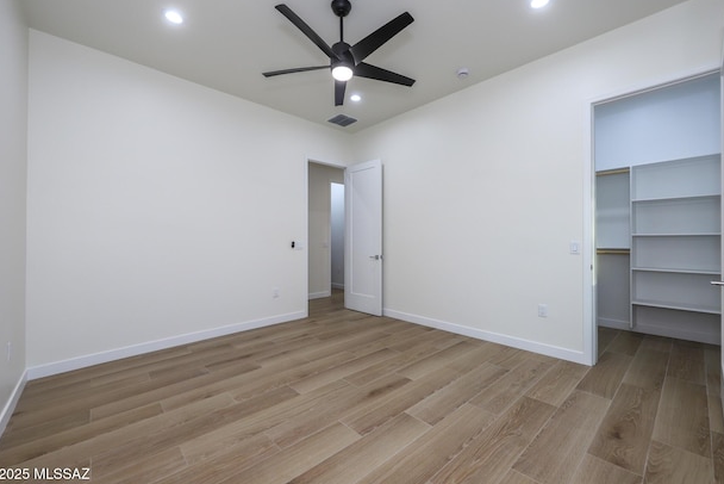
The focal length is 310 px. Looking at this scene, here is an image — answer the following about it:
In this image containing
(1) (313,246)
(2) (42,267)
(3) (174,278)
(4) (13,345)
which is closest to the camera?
(4) (13,345)

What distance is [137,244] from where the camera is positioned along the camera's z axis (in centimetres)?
315

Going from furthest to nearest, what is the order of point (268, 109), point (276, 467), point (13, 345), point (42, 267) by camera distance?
point (268, 109) → point (42, 267) → point (13, 345) → point (276, 467)

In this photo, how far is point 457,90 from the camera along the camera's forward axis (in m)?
3.71

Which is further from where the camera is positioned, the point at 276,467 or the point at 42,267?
the point at 42,267

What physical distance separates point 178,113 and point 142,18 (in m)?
1.03

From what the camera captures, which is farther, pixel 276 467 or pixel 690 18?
pixel 690 18

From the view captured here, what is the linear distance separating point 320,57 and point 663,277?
4635 mm

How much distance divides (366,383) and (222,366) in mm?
1362

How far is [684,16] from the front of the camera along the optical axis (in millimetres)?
2326

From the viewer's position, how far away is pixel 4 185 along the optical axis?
201cm

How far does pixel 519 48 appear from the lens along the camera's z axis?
2.89 m

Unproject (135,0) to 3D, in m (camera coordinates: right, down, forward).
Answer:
(-1.69, -1.80, 2.34)

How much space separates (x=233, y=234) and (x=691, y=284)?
5406 millimetres

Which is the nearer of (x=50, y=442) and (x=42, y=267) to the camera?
(x=50, y=442)

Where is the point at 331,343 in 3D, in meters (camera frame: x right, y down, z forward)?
(-0.33, 1.13, 3.42)

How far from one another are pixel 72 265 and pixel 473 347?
3.91 metres

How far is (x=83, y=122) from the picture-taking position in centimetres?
287

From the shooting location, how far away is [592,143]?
2.75 meters

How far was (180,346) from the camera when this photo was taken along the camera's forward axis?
338cm

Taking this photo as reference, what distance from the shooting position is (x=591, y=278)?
2730 mm

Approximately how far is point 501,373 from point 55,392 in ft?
11.6

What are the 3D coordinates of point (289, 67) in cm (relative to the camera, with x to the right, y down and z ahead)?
(-75, -182, 324)
